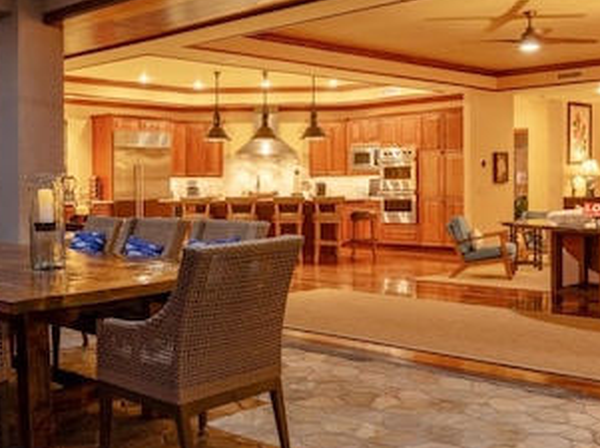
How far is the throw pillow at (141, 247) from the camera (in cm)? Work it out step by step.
Opposite edges: (124, 244), (162, 255)
Real size ≈ 23.8 cm
Size in the image = sqrt((162 - 124)^2 + (255 - 244)^2) = 40 px
Focal length ≈ 750 px
Depth = focal length * real size / size in the image = 750 * 23.8 / 40 = 446.2 cm
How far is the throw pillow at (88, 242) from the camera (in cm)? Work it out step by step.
Opposite edges: (70, 240), (106, 244)
Real size ≈ 23.5 cm
Size in the image = sqrt((106 - 70)^2 + (244 - 240)^2) = 36 px
Depth = focal length * real size / size in the image = 750 * 23.5 / 36 = 489.6 cm
